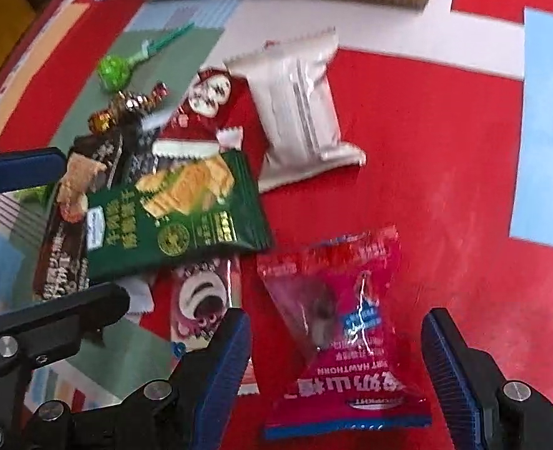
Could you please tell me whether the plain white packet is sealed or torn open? Sealed
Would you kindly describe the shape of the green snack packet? The green snack packet is roughly rectangular.
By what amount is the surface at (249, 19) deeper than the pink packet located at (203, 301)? Roughly 7.4 centimeters.
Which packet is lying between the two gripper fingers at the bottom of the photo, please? The pink hawthorn packet
